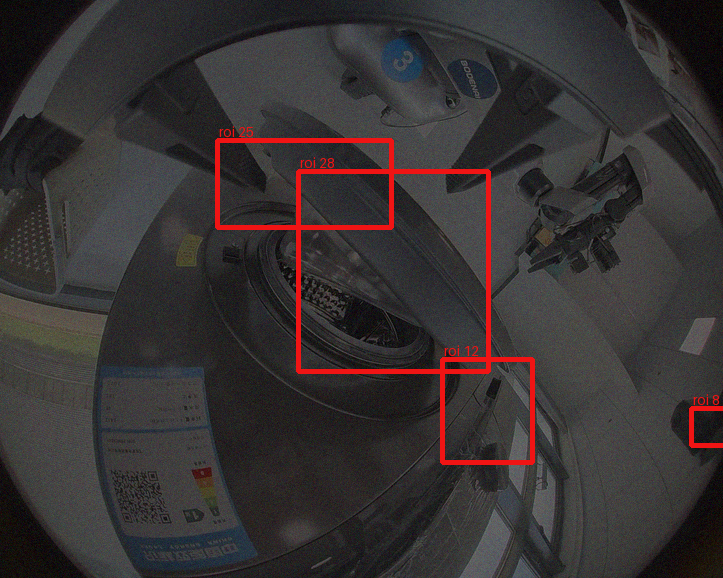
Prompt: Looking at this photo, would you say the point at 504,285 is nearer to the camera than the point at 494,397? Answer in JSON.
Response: {"result": false}

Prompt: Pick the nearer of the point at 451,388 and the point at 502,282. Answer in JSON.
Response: {"result": "point at 451,388"}

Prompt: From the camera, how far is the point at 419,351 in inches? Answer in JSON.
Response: {"result_in": 10.6}

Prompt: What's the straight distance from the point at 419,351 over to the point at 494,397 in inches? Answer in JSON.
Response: {"result_in": 6.7}

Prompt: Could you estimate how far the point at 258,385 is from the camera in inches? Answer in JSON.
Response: {"result_in": 4.4}

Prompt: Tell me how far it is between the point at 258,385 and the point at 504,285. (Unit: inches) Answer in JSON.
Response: {"result_in": 154.0}

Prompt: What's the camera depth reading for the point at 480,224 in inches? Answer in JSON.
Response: {"result_in": 53.7}

